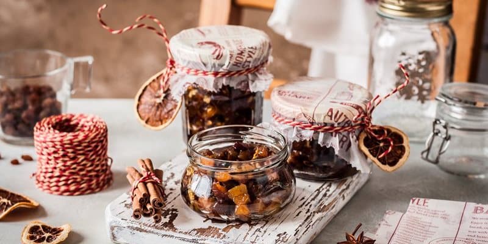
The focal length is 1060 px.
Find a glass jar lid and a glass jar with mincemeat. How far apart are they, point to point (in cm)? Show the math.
Glass jar lid: pixel (221, 48), depth ≈ 90.0 cm
Glass jar with mincemeat: pixel (219, 88), depth ≈ 90.8 cm
Difference across the image ≈ 3.3 cm
Depth difference = 90.8 - 90.0 = 0.8 cm
Straight-line distance = √(difference across the image² + depth difference²) = √(3.3² + 0.8²) = 3.4 cm
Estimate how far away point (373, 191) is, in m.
0.904
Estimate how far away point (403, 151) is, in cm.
88.7
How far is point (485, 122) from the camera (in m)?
0.919
